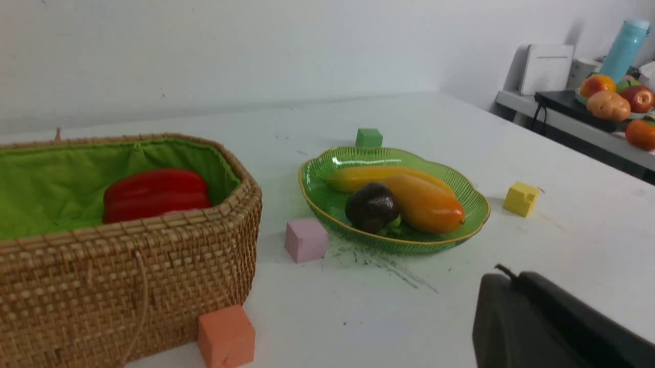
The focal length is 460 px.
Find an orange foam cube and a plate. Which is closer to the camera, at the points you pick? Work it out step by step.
Orange foam cube: at (226, 330), depth ≈ 36.0 cm
Plate: at (326, 201), depth ≈ 60.4 cm
Comparison: 36.0 < 60.4
Answer: orange foam cube
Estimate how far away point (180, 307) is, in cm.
36.3
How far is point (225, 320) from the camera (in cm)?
36.7
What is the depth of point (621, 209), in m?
0.719
